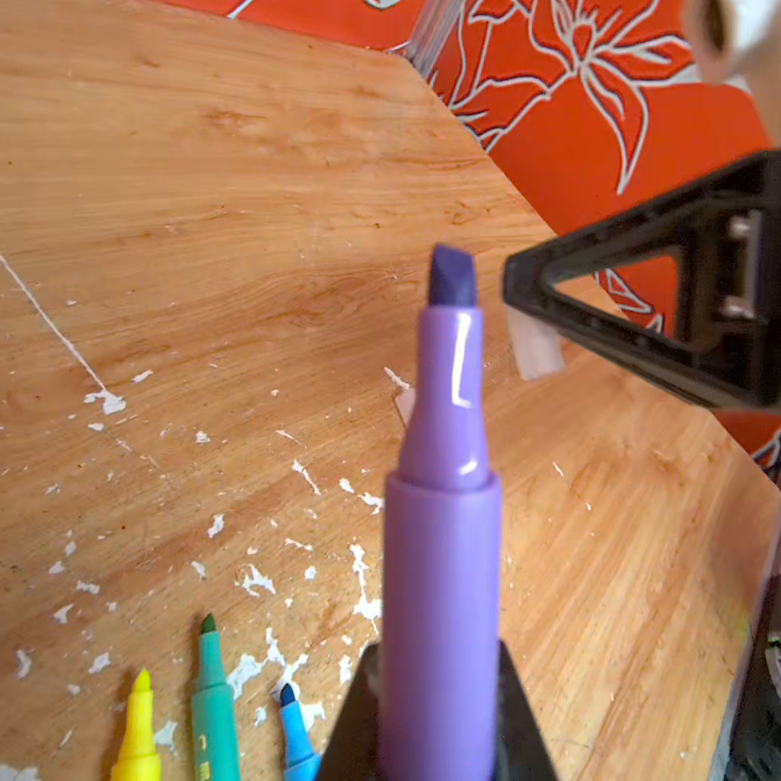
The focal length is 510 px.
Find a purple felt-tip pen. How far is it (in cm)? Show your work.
Pixel: (443, 489)
Opposite edges: (383, 545), (499, 548)
Span in the image = √((499 - 383)² + (548 - 545)²) = 116 px
Physical span ≈ 1.5 cm
Depth = focal length × physical span / span in the image = 510 × 1.5 / 116 = 6.6 cm
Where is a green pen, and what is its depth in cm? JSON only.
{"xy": [211, 710], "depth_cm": 19.0}
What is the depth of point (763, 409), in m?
0.16
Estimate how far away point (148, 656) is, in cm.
19.9
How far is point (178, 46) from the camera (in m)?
0.45
